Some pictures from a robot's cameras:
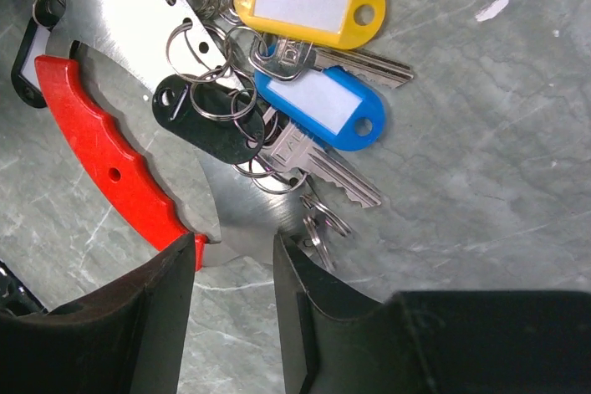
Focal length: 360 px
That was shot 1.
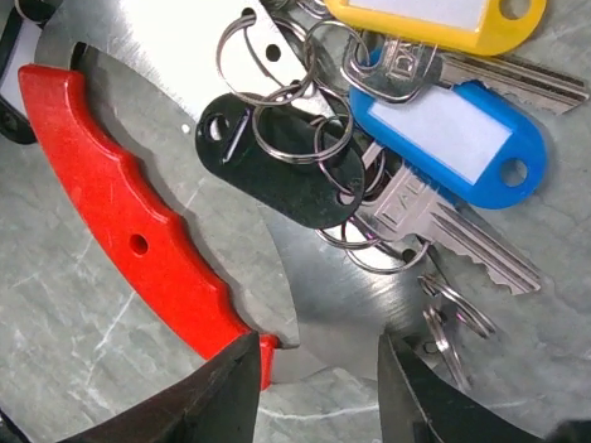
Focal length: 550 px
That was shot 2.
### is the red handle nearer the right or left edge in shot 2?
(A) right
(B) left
B

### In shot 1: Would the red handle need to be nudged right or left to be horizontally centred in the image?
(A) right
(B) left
A

